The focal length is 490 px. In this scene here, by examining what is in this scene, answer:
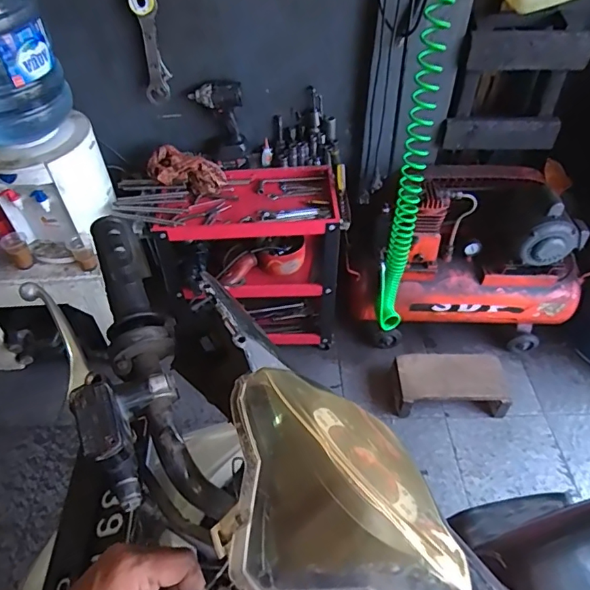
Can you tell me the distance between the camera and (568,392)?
1510 mm

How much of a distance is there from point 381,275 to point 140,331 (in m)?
1.077

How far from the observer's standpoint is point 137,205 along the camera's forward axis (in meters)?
1.284

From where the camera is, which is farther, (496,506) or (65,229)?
(65,229)

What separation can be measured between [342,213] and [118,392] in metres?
0.987

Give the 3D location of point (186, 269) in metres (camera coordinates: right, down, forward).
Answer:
(-0.318, -0.075, 1.397)

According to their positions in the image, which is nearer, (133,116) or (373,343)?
(133,116)

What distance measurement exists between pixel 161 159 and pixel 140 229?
21.7 centimetres

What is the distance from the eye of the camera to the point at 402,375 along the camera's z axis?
1423 millimetres

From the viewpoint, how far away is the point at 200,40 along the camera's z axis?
3.807ft

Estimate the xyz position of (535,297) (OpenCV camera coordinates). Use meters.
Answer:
(0.690, 0.006, 1.443)

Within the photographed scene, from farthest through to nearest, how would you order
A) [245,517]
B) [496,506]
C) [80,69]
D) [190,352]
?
1. [80,69]
2. [496,506]
3. [190,352]
4. [245,517]

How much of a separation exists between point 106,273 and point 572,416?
145.7 cm

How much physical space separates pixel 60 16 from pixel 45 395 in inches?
41.78

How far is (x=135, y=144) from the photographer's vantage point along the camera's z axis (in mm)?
1376

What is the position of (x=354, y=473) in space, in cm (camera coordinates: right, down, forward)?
(3.9, 11.9, 32.7)

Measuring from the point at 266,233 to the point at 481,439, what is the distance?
2.752 feet

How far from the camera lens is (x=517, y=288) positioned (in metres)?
1.438

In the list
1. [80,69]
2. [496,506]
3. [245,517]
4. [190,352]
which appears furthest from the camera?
[80,69]

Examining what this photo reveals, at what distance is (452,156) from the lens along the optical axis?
1.454 metres

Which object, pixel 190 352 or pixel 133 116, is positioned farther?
pixel 133 116

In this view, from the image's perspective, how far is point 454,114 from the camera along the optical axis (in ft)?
4.299

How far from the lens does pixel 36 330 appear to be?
142.0 centimetres
